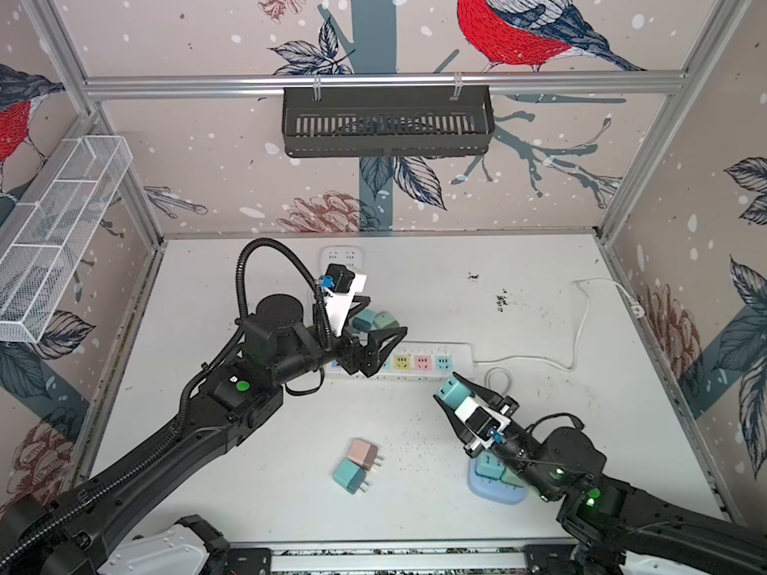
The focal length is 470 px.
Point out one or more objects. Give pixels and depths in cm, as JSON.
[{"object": "black hanging wire basket", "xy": [319, 122], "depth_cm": 95.8}, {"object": "teal green front adapter", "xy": [353, 478], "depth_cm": 82.2}, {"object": "pink plug adapter", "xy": [362, 453], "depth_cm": 84.9}]
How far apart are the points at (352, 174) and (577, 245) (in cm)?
60.3
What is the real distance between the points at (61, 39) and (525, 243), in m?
1.096
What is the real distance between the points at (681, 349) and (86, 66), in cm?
133.1
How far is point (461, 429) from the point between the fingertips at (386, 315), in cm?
19.5
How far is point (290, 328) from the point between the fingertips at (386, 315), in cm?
20.5
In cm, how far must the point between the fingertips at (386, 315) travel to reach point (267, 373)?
21.8
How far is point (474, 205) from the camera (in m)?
1.219
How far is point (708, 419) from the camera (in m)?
0.921
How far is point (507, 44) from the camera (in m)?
0.917
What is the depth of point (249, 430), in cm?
56.5
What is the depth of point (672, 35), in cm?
89.2
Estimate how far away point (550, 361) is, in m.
0.967
